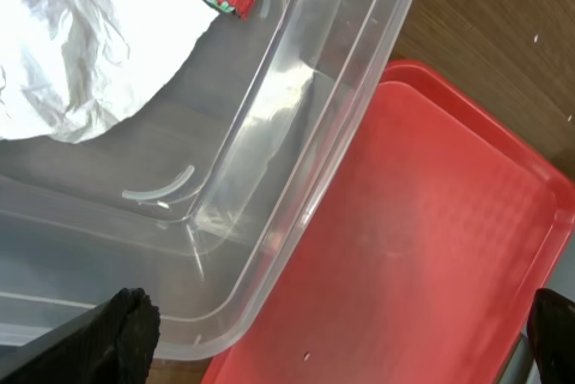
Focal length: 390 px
jaw tips to the paper napkin near x=55, y=39 forward along the gripper's pointing direction: 8.9 centimetres.
sideways and up-down end effector shift to the paper napkin near x=55, y=39: 11.3 centimetres to the left and 5.2 centimetres up.
